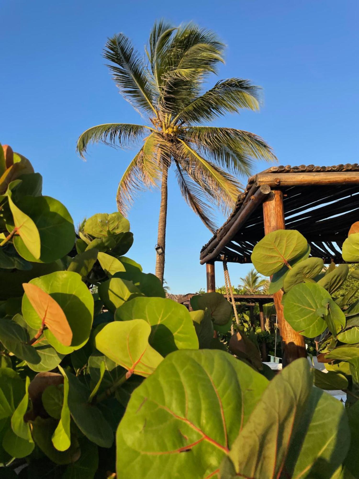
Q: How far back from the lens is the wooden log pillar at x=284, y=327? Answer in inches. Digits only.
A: 174.8
